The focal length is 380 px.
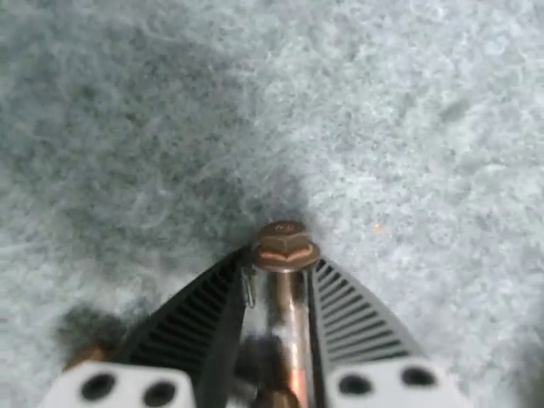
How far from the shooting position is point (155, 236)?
116mm

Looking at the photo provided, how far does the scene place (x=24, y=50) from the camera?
103 mm

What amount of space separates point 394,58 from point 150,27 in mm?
75

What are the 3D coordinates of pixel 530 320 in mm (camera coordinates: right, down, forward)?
(100, 45, 149)

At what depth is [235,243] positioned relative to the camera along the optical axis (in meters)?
0.122

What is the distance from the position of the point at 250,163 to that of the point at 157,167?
0.028 meters

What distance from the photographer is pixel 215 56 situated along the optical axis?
4.43 inches

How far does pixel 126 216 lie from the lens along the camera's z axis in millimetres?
114

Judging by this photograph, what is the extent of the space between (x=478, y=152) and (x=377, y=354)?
87 mm

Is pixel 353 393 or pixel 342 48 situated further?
pixel 342 48

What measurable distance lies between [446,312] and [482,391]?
0.126ft

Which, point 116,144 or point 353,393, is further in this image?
point 116,144

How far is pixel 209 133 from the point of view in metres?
0.115

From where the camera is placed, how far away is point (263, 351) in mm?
123

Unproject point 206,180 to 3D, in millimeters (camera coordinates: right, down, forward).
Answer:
(-20, -7, 117)

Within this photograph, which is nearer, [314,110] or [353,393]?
[353,393]

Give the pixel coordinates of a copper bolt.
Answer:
(288, 297)

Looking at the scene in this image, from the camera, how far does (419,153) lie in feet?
0.425
